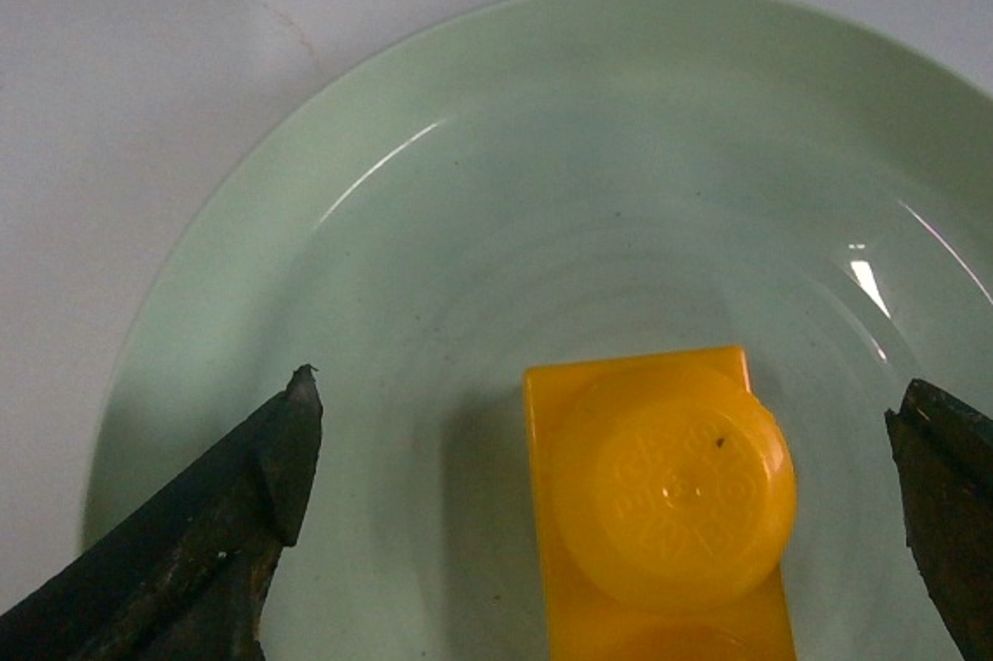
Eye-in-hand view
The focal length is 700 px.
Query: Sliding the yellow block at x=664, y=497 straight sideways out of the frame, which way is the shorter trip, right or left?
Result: right
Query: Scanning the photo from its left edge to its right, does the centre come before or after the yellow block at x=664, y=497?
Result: before
